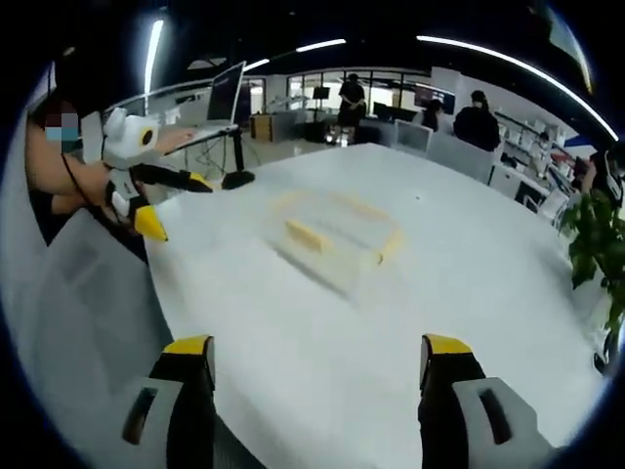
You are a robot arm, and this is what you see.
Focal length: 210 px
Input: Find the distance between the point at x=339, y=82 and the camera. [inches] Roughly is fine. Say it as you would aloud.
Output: one hundred sixty-five inches
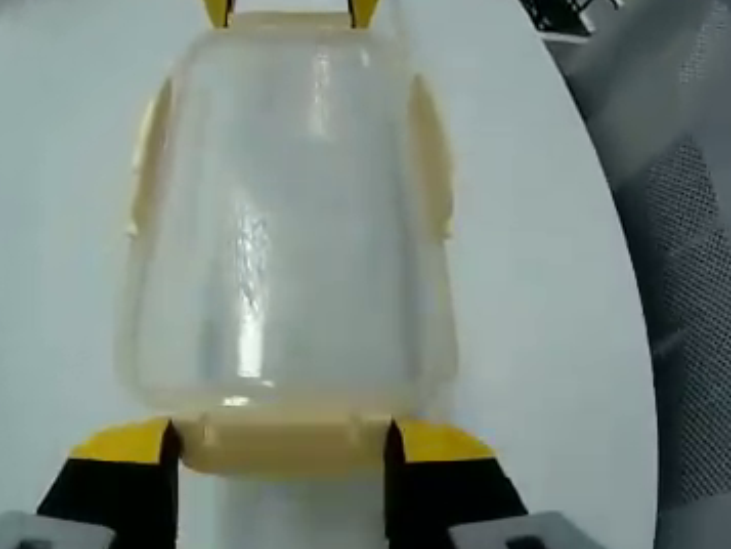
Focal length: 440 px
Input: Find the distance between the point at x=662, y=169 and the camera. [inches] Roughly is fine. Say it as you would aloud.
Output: ten inches
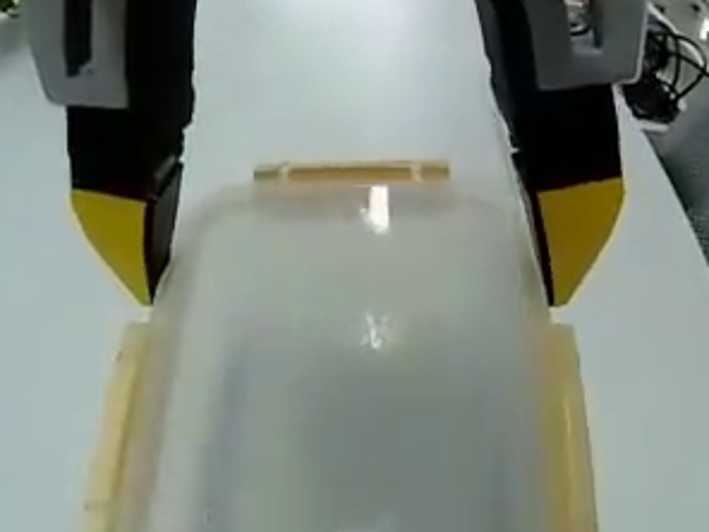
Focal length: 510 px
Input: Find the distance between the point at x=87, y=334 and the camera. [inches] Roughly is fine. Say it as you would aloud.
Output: nine inches
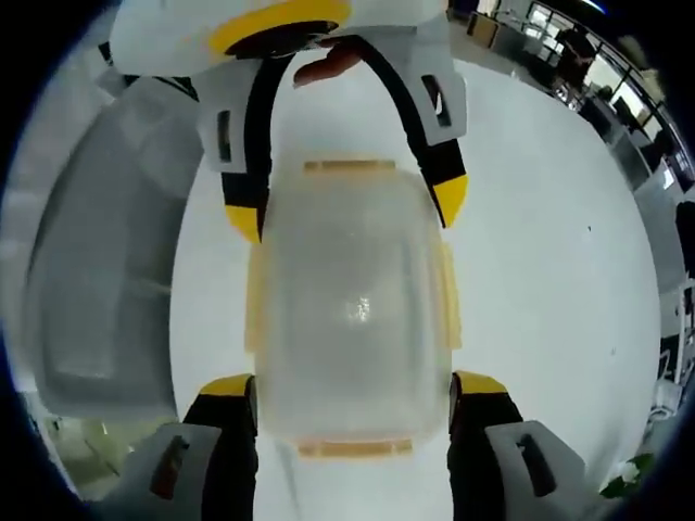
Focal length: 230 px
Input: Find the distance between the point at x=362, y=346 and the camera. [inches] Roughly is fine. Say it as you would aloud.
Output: five inches
